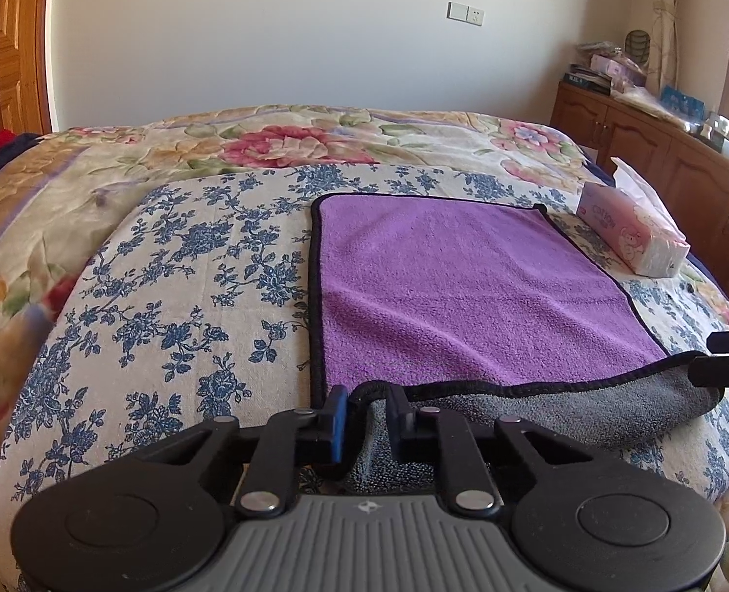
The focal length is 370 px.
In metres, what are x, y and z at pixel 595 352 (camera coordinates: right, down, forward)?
(0.164, 0.039, 0.219)

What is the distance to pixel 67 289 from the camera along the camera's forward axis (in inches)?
10.13

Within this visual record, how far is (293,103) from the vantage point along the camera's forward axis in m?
1.40

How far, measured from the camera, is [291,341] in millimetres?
212

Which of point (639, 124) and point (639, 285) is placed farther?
point (639, 124)

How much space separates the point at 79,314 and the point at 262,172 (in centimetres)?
28.9

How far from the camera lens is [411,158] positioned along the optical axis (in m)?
0.60

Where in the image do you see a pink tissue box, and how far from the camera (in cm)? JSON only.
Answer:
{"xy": [630, 235], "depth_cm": 33.8}

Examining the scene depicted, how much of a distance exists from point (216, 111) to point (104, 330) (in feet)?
2.43

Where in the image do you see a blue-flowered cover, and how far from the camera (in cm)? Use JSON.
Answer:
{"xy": [180, 274], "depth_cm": 25.4}

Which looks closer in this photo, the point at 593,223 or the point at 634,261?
the point at 634,261

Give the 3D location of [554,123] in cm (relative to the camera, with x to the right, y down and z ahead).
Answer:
(97.7, -90.9, 155.3)

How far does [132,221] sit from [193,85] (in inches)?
52.70

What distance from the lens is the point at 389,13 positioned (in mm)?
1191

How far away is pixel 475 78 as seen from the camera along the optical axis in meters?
1.42

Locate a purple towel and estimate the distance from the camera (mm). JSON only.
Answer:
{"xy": [464, 284], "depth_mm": 267}

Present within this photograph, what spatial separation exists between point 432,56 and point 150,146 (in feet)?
4.26

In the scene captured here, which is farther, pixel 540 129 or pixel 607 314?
pixel 540 129

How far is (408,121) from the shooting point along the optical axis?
0.77 m

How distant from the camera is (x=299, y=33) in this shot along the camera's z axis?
119.7cm
